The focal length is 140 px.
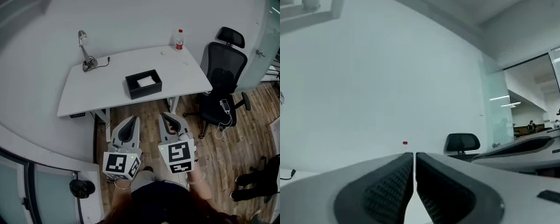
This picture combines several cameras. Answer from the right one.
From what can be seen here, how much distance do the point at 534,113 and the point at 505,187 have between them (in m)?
7.316

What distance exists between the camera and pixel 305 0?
1.970ft

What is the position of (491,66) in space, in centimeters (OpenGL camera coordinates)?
(122.3, 74.6, -212.9)

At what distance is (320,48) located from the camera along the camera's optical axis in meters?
0.756

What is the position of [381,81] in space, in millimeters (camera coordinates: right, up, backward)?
(-299, 227, -1012)

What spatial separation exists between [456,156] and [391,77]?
0.928 m

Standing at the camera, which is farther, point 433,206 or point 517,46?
point 517,46

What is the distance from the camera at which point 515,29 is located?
206.2 centimetres

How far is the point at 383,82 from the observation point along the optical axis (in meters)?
1.025

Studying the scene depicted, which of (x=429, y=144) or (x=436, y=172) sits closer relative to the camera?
(x=436, y=172)

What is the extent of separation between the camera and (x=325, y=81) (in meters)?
0.778

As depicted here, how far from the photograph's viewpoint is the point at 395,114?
1.063m

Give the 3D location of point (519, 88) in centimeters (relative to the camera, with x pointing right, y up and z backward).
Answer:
(291.3, 59.8, -353.7)

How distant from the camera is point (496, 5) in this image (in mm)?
2004

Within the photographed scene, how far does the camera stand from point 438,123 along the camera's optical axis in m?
1.317

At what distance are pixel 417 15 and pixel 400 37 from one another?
475mm

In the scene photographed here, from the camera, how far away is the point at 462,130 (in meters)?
1.514

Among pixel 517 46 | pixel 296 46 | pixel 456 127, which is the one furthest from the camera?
pixel 517 46

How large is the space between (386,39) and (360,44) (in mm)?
251

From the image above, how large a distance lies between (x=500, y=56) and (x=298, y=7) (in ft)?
10.113

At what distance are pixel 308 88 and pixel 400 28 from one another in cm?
96.0

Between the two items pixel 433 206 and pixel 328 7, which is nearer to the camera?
pixel 433 206

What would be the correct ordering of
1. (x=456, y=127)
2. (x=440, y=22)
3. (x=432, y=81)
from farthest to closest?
(x=440, y=22), (x=456, y=127), (x=432, y=81)
